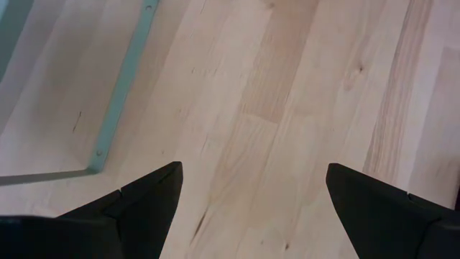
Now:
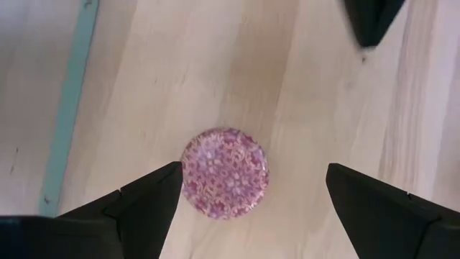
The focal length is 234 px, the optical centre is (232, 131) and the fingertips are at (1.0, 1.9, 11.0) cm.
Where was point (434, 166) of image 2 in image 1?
[413, 159]
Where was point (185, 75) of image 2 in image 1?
[216, 69]
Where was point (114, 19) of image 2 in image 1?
[166, 21]
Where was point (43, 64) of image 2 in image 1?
[108, 48]
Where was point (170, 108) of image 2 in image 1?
[202, 94]
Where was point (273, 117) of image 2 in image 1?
[284, 106]
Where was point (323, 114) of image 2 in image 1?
[324, 109]
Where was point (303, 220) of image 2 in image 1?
[299, 195]
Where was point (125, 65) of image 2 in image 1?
[171, 56]
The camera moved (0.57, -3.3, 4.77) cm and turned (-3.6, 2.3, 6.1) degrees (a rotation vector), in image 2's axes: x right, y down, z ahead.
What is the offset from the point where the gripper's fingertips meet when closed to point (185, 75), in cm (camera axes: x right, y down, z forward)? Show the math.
Same point in image 1: (216, 69)
Lens distortion: small
With the camera's turn undone = (216, 69) rotated by (3.6, -2.3, -6.1) degrees = (199, 55)
Disparity in y = 55 − 75 = -20 px
Pixels from centre = 55 − 131 = -76 px
Depth = (focal length × move down − pixels from centre × move ahead) ÷ disparity = (234 × (-3.3) − (-76) × 4.77) ÷ (-20) = (-772.2 − (-362.52)) ÷ (-20) = -409.68 ÷ (-20) = 20.5 cm
Right of the camera = (x − centre x) × depth ÷ focal length = (185 − 232) × 20.5 ÷ 234 = -4.1 cm
Down from the camera = (y − centre y) × depth ÷ focal length = (75 − 131) × 20.5 ÷ 234 = -4.9 cm
Offset = (right, down, depth) − fingertips = (-4.1, -4.9, 20.5) − (1.0, 1.9, 11.0) = (-5.1, -6.8, 9.5) cm
If I closed now, would that point be between the fingertips? no
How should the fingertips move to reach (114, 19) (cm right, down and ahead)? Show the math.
Same point in image 1: (166, 21)
Lens distortion: small
With the camera's turn undone = (166, 21) rotated by (3.6, -2.3, -6.1) degrees = (141, 9)
Disparity in x = 141 − 114 = 27 px
Pixels from centre = 141 − 232 = -91 px
Depth = (focal length × move right − pixels from centre × move ahead) ÷ disparity = (234 × 0.57 − (-91) × 4.77) ÷ 27 = (133.38 − (-434.07)) ÷ 27 = 567.45 ÷ 27 = 21.0 cm
Right of the camera ≈ -10.7 cm
Down from the camera ≈ -10.2 cm
Offset = (right, down, depth) − fingertips = (-10.7, -10.2, 21.0) − (1.0, 1.9, 11.0) = (-11.7, -12.1, 10.0) cm
If I closed now, would that point be between the fingertips? no
